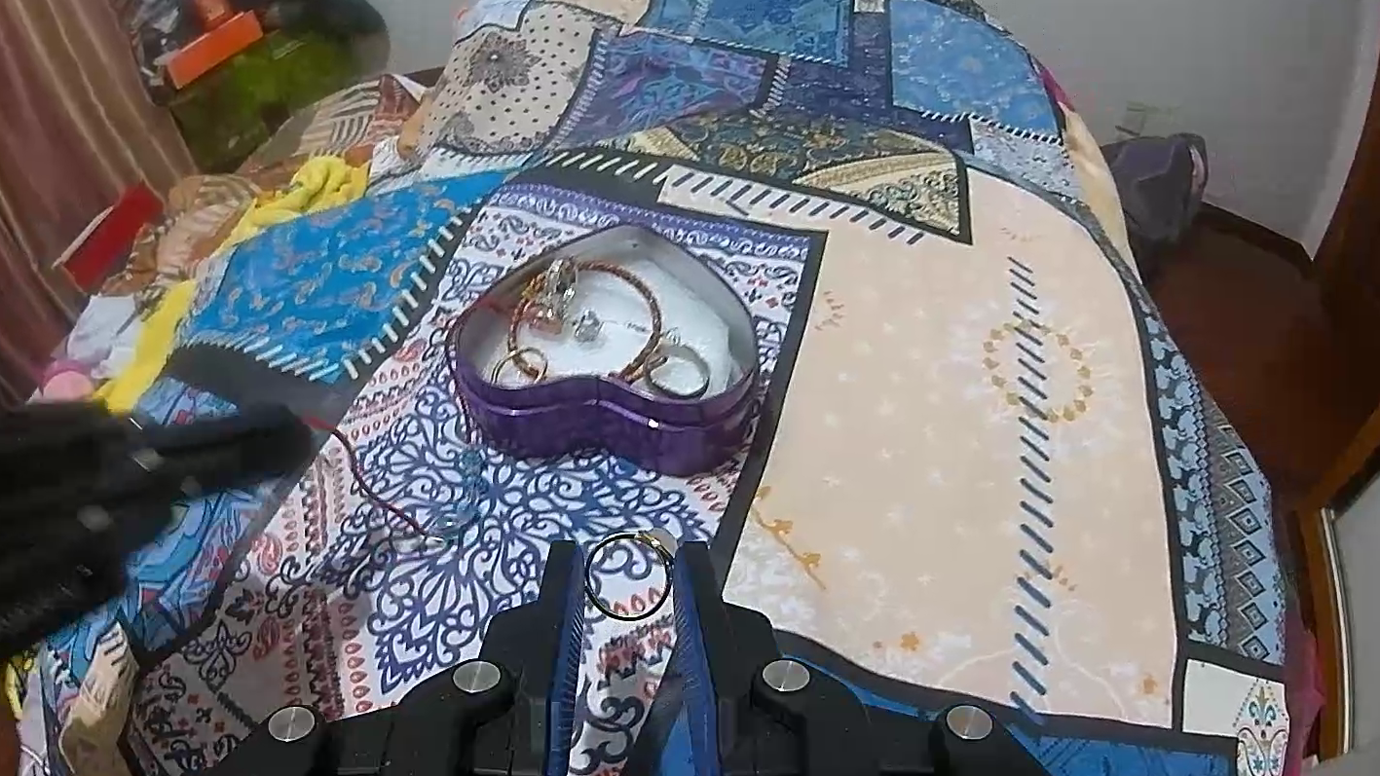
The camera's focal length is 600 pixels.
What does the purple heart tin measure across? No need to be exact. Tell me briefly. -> Best guess: 0.10 m.
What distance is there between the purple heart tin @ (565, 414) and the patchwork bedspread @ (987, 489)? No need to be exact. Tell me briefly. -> Around 0.15 m, point to point.
